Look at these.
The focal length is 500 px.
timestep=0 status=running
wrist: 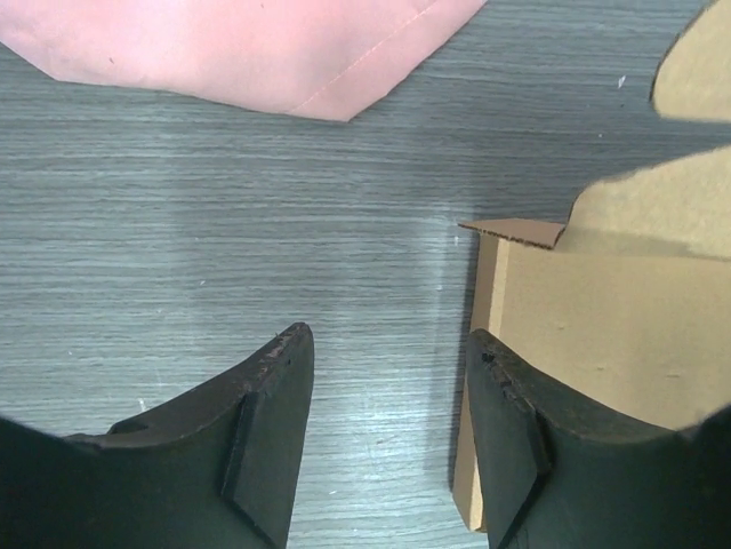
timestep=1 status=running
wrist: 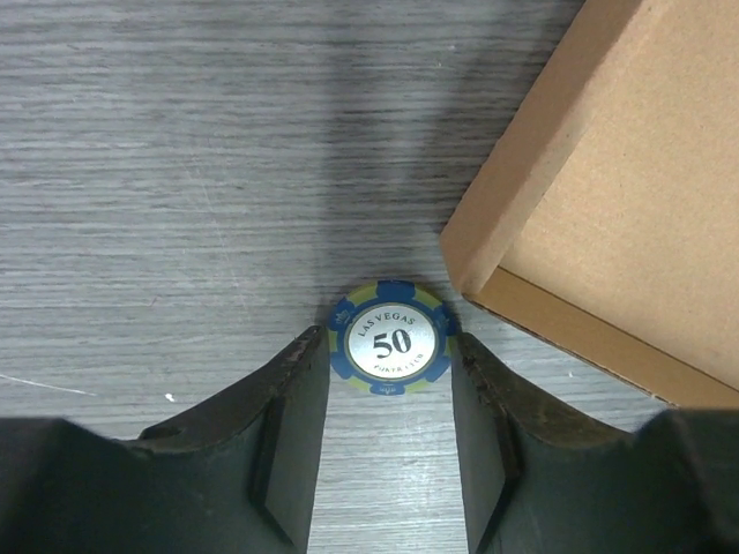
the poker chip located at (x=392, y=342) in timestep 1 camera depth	15 centimeters
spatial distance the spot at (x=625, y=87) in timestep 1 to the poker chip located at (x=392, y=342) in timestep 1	9 centimeters
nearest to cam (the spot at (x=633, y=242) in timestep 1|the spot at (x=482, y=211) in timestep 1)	the spot at (x=482, y=211) in timestep 1
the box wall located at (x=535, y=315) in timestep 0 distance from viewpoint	23 centimeters
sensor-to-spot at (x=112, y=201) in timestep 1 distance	13 centimeters
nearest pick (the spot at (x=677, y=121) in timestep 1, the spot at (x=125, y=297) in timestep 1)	the spot at (x=677, y=121) in timestep 1
